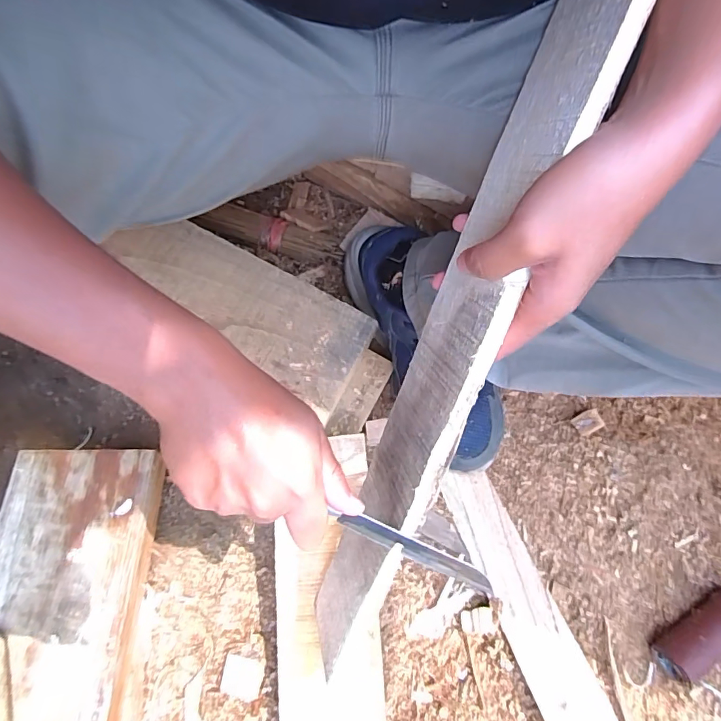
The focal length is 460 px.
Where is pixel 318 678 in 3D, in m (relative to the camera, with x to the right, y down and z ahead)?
(-0.037, 0.281, 0.421)

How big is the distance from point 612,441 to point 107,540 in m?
0.513

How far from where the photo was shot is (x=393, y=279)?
1.536ft

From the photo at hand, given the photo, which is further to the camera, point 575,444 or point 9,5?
point 575,444

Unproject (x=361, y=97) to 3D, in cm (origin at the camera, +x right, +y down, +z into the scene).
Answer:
(0.1, -19.8, 33.3)

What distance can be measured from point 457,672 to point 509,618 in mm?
69

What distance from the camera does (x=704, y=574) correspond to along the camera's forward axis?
18.70 inches

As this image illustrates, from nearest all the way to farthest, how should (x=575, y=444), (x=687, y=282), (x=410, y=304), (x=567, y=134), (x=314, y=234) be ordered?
(x=567, y=134), (x=687, y=282), (x=410, y=304), (x=575, y=444), (x=314, y=234)

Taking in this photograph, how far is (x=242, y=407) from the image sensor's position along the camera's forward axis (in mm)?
274

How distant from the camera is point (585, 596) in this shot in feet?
1.502

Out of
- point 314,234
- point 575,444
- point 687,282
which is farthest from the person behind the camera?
point 314,234

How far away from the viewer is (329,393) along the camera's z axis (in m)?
0.436

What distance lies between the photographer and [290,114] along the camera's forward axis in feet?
1.096

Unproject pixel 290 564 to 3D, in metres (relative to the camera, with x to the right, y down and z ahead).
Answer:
(-0.066, 0.191, 0.444)

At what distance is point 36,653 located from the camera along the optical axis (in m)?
0.369

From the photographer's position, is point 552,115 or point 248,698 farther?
point 248,698

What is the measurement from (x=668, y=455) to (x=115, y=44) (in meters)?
0.621

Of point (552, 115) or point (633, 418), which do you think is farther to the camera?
point (633, 418)

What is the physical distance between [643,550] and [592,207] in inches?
16.81

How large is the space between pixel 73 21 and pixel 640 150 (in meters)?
0.307

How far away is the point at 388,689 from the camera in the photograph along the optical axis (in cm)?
42.3

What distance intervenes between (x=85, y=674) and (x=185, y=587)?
122mm

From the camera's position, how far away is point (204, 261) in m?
0.460
